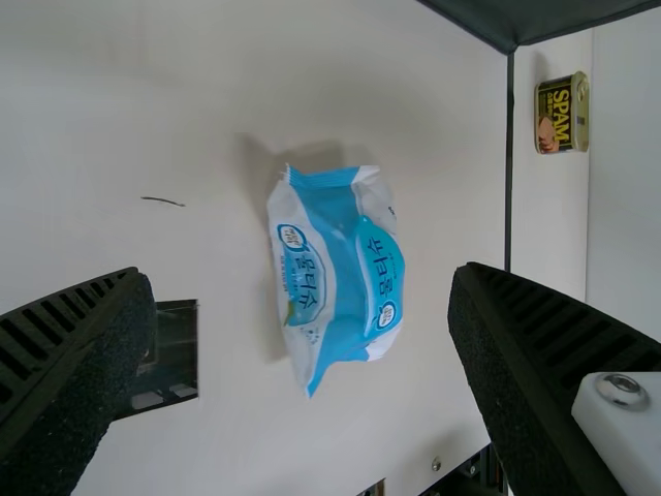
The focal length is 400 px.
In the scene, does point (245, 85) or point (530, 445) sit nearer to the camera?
point (530, 445)

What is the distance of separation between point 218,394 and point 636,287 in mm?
699

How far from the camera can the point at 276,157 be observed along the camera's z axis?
0.263 metres

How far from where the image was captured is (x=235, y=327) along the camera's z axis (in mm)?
249

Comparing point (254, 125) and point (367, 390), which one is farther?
point (367, 390)

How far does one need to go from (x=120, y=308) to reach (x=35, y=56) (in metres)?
0.153

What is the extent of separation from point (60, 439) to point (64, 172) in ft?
0.505

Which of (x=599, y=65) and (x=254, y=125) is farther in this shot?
(x=599, y=65)

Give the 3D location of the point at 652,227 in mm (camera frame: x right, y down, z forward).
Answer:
(507, -22, 629)

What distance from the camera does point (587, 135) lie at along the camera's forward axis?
530mm

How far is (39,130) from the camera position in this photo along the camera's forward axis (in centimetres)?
18.0

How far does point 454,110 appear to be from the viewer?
15.54 inches

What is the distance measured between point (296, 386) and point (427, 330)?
153 millimetres

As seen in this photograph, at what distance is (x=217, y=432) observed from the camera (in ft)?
0.799

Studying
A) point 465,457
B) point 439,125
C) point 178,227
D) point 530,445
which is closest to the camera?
point 530,445

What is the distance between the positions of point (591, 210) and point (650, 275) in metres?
0.133

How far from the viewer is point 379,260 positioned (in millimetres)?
230

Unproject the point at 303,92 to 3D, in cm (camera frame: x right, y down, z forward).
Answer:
(-1.9, -10.2, 27.4)

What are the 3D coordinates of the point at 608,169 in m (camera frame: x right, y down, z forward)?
(0.461, -0.119, 0.661)

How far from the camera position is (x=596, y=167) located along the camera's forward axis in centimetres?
67.2

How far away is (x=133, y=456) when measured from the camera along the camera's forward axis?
21.2cm

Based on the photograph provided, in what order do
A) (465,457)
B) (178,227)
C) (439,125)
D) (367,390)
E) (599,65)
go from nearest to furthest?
1. (178,227)
2. (367,390)
3. (439,125)
4. (465,457)
5. (599,65)
